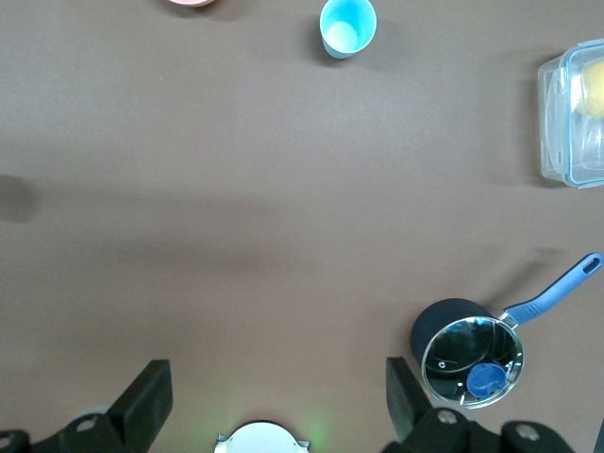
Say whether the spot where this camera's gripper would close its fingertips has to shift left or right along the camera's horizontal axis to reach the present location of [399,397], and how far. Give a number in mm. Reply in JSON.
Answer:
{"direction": "right", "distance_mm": 44}

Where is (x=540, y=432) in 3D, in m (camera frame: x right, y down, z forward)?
(0.060, 0.052, 0.093)

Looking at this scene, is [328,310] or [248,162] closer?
[248,162]

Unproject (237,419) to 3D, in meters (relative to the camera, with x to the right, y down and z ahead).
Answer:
(-0.134, 0.382, 0.724)

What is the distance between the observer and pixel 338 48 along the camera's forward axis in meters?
0.53

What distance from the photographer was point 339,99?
0.58 meters

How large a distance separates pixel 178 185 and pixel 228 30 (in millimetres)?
258

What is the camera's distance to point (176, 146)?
0.60m

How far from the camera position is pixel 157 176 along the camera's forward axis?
613 mm

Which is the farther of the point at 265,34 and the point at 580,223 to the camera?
the point at 580,223

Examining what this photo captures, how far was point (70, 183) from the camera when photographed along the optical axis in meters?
0.61

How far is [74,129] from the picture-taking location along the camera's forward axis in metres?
0.59

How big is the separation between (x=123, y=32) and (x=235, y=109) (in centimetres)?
20.5

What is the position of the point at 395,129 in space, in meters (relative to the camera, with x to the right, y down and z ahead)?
(0.149, -0.160, 0.595)

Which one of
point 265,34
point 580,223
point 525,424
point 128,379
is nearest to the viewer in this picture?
point 525,424

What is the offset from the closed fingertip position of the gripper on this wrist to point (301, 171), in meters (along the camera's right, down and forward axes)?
(0.006, -0.154, 0.447)

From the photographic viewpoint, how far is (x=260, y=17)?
1.827 ft

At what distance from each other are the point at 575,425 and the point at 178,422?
2.608 feet

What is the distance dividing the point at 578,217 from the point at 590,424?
0.43 m

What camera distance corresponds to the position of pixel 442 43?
1.853 ft

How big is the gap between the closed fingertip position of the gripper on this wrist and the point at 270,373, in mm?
581

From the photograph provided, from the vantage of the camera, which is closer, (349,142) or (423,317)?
(349,142)

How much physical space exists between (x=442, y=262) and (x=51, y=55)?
2.388ft

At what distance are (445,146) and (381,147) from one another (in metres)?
0.11

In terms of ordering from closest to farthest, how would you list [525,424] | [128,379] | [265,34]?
[525,424] → [265,34] → [128,379]

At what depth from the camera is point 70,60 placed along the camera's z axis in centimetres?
57.0

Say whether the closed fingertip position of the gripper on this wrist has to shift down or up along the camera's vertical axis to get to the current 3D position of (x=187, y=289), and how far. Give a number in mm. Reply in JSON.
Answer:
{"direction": "down", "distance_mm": 51}
